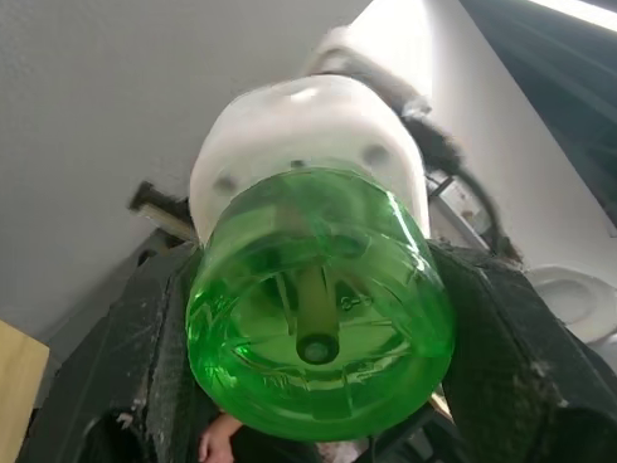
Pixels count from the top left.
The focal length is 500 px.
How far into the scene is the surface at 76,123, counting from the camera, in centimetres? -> approximately 64.6 cm
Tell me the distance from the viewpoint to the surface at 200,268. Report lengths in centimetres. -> approximately 8.0 cm
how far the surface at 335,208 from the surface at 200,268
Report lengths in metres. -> approximately 0.024 m
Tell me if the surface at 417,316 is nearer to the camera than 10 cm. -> yes
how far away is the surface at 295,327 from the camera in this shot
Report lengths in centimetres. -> approximately 8.0 cm
